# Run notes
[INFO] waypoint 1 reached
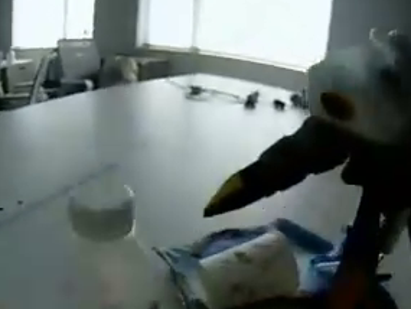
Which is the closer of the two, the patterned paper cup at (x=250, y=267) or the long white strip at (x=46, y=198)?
The patterned paper cup
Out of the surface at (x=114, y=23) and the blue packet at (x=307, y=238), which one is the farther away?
The surface at (x=114, y=23)
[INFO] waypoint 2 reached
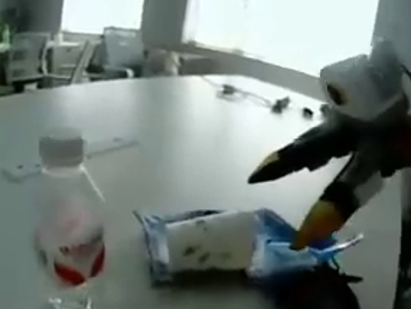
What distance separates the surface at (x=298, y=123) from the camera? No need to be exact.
115 cm
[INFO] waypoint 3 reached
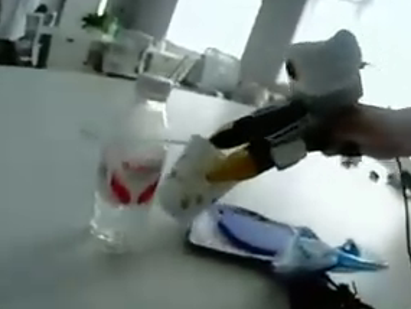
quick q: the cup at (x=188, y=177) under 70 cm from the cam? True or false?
True
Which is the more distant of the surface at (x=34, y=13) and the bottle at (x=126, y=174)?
The surface at (x=34, y=13)
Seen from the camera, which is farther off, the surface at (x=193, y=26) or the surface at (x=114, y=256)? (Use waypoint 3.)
The surface at (x=193, y=26)
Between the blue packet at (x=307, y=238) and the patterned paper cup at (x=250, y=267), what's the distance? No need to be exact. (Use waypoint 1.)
16 cm
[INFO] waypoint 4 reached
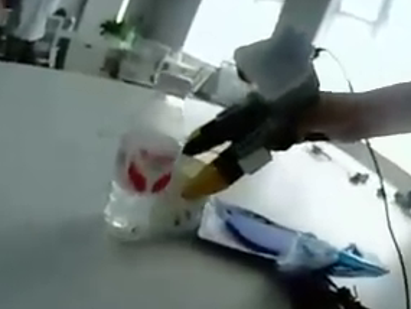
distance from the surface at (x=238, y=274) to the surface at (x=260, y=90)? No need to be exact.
21 cm
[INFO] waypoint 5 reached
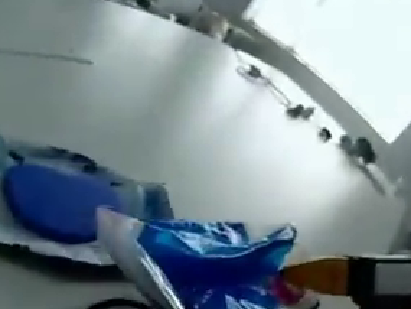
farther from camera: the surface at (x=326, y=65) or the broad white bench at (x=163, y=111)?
The surface at (x=326, y=65)
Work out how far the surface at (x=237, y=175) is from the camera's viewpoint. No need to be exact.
47 cm
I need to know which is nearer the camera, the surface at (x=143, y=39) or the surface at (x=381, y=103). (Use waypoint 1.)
The surface at (x=381, y=103)
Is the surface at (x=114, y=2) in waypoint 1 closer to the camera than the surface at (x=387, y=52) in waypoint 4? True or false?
False
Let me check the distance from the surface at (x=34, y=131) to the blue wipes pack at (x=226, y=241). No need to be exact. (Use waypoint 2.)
56 cm
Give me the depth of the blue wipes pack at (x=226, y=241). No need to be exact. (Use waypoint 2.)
29 cm
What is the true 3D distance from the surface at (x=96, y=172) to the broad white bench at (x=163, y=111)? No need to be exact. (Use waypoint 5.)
23 cm
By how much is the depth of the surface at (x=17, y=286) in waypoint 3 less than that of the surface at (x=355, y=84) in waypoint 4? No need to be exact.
241 cm
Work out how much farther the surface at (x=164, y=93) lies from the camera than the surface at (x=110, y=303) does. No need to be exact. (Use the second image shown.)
93 cm
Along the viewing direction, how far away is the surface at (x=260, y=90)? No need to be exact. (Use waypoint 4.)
29 cm
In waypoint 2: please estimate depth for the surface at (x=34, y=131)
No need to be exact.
64 cm
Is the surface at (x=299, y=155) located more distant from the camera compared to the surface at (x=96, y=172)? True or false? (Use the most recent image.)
True
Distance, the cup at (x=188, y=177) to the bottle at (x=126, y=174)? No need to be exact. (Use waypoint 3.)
7 cm
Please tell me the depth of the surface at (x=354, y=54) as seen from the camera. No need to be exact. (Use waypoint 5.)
214 cm
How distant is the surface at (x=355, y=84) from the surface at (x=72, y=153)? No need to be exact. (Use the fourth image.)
279 cm
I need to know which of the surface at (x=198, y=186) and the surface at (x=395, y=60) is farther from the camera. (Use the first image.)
The surface at (x=198, y=186)
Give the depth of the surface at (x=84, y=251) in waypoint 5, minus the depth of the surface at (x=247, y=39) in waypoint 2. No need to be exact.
-247 cm
